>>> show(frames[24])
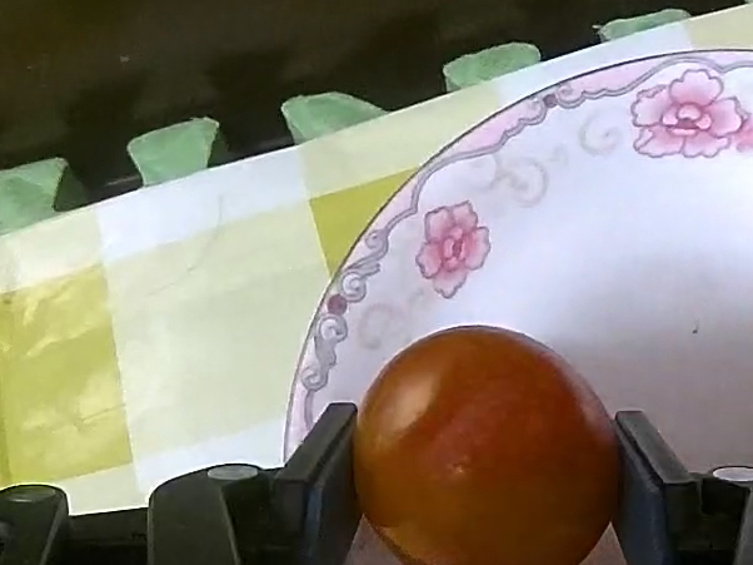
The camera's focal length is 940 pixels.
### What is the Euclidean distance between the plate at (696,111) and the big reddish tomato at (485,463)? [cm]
11.6 cm

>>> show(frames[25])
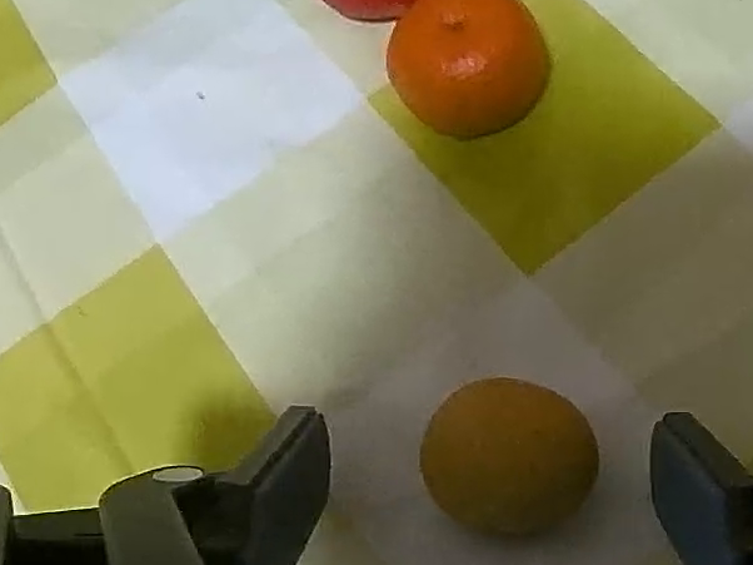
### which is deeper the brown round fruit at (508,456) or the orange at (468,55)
the orange

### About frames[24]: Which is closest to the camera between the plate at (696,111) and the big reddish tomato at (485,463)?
the big reddish tomato

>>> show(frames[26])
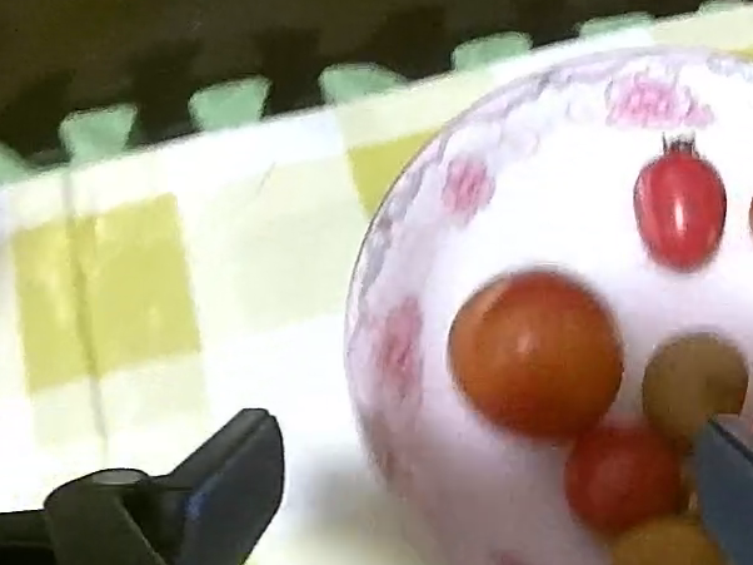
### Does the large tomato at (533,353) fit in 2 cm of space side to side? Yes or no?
no

